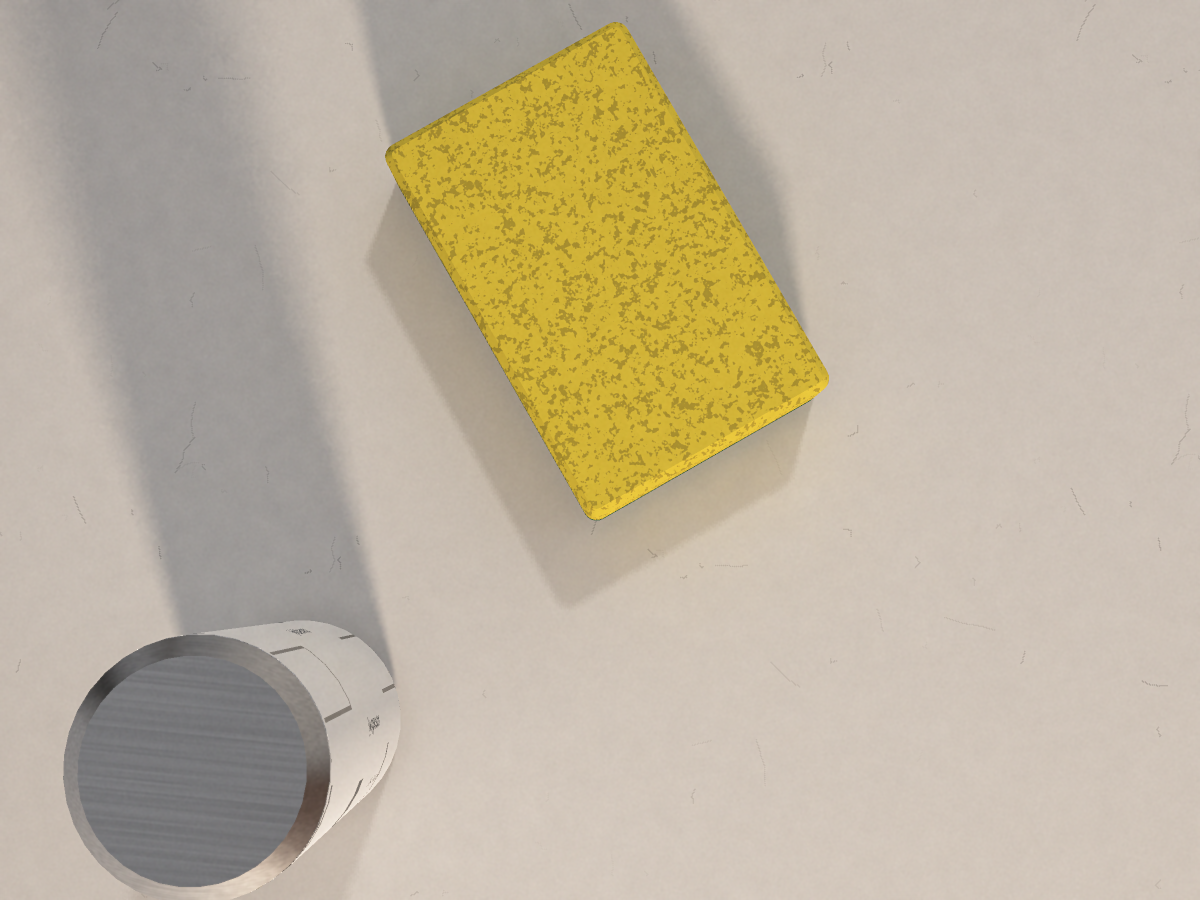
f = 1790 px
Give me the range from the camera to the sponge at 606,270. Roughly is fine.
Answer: 18 inches
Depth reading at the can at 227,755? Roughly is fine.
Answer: 14 inches
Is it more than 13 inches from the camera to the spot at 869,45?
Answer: yes
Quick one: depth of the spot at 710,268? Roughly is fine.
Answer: 18 inches
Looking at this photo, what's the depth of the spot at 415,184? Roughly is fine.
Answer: 18 inches
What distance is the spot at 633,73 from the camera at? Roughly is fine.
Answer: 18 inches
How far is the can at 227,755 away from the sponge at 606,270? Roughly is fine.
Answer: 7 inches
